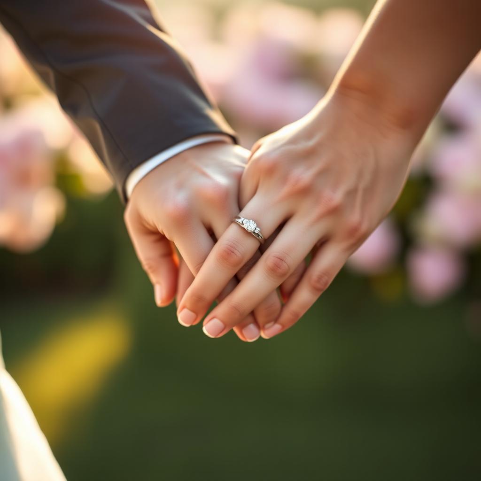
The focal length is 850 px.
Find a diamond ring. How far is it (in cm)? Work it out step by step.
Position in the image: (250, 227)
Edge pixels: (235, 217), (264, 239)
Size in the image = √((264 - 235)² + (239 - 217)²) = 36 px
True size ≈ 2.2 cm
Distance from the camera = focal length · true size / size in the image = 850 · 2.2 / 36 = 51.9 cm
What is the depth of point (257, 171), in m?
0.51
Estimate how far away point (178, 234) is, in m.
0.50
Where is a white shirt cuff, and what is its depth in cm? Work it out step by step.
Position in the image: (167, 156)
Edge pixels: (125, 182), (225, 134)
Size in the image = √((225 - 125)² + (182 - 134)²) = 111 px
True size ≈ 6.9 cm
Distance from the camera = focal length · true size / size in the image = 850 · 6.9 / 111 = 52.8 cm
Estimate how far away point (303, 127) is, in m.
0.51
